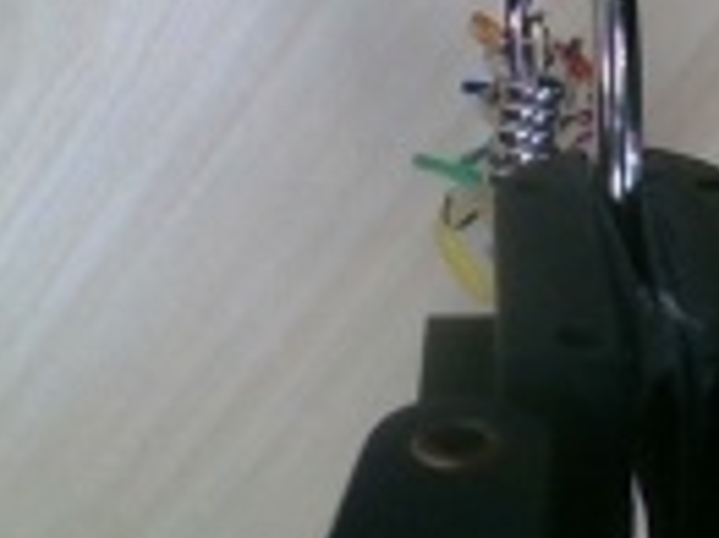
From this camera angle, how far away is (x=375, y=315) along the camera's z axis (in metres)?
0.317

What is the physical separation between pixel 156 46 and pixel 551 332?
0.786ft

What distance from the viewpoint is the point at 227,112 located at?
12.12 inches

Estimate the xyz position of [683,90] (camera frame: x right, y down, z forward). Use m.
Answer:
(0.084, -0.046, 0.297)

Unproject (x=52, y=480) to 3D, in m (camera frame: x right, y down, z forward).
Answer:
(-0.080, 0.055, 0.334)

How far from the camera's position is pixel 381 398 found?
1.054ft

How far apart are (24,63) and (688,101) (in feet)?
0.555

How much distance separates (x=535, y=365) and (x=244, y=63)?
0.773 feet

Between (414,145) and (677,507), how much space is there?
0.749ft

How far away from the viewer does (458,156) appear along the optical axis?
306 millimetres

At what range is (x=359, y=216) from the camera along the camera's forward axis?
311 mm

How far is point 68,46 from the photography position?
307 mm

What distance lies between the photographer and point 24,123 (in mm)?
313

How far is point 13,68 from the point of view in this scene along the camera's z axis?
310 millimetres

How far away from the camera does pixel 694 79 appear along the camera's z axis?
29.6 centimetres

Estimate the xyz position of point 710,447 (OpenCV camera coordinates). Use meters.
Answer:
(0.024, 0.012, 0.079)
